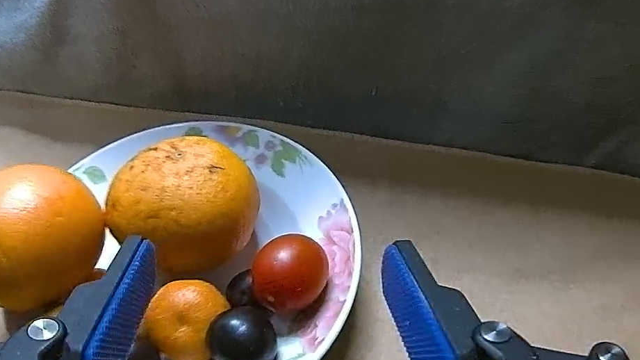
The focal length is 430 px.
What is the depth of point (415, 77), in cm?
21.8
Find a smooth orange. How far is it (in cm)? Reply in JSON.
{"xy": [28, 228], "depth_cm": 14.5}
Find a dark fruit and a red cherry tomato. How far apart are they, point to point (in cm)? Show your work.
Dark fruit: at (240, 335), depth ≈ 14.2 cm
Red cherry tomato: at (290, 266), depth ≈ 15.9 cm
Difference in the image plane ≈ 2.8 cm
Depth difference = 15.9 − 14.2 = 1.7 cm
Total distance = √(difference in the image plane² + depth difference²) = √(2.8² + 1.7²) = 3.3 cm
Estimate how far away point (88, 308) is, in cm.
8.6
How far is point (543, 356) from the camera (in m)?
0.066
